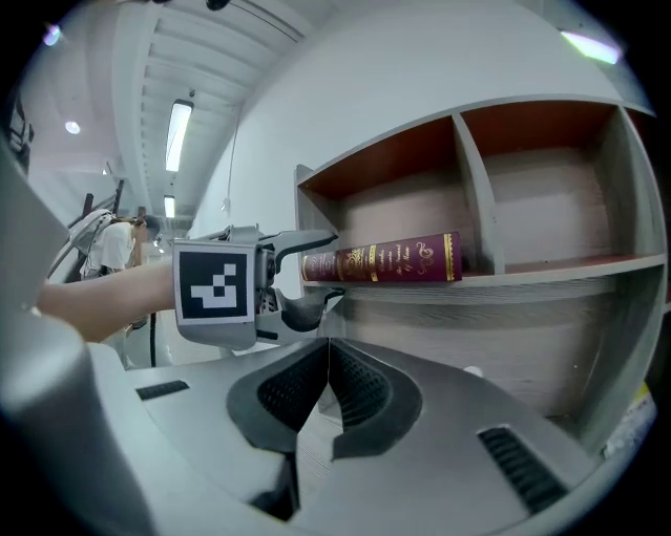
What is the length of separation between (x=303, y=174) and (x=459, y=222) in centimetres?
34.0

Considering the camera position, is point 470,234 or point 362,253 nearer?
point 362,253

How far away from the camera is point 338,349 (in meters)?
0.095

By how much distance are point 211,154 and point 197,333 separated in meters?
2.782

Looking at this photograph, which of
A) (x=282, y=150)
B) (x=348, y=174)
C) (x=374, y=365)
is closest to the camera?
(x=374, y=365)

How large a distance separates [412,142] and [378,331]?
381mm

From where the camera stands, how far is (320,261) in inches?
9.02

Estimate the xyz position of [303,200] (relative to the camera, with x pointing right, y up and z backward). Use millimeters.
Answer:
(-68, 145, -322)

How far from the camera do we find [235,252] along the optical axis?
0.303 feet

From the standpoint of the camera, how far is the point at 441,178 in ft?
0.826

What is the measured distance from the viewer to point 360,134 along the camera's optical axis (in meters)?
0.350

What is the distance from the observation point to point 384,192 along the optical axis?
327mm

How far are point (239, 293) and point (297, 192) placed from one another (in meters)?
0.279

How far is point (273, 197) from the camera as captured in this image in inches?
24.37

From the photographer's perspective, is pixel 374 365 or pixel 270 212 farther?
pixel 270 212

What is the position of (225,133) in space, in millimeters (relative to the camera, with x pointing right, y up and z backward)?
(-1278, 1551, -1262)

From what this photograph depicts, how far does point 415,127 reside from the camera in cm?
15.7

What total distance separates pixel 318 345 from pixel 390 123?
1.567 feet

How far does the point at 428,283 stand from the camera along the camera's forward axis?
0.146 meters

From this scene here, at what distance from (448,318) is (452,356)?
0.086 meters

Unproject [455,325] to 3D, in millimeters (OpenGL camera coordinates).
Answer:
(228, -111, -253)

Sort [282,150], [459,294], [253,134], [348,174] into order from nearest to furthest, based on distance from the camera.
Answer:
1. [459,294]
2. [348,174]
3. [282,150]
4. [253,134]

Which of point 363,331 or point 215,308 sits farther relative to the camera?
point 363,331
